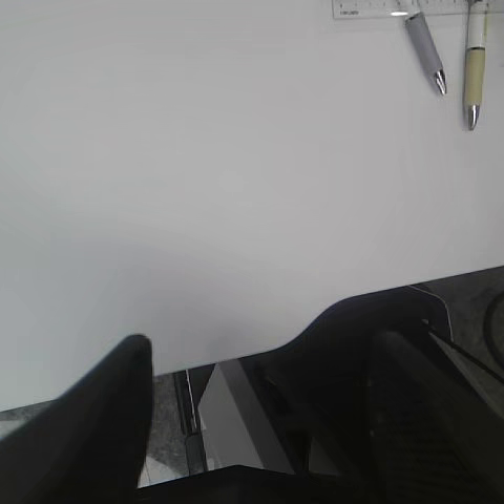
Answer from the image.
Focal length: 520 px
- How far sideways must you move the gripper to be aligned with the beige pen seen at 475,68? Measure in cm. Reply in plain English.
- Measured left/right from the fingertips, the beige pen seen at 475,68 sits 14.7 centimeters right.
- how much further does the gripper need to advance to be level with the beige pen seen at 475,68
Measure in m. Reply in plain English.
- For the fingertips to be even with the beige pen seen at 475,68, the arm must advance 0.270 meters.
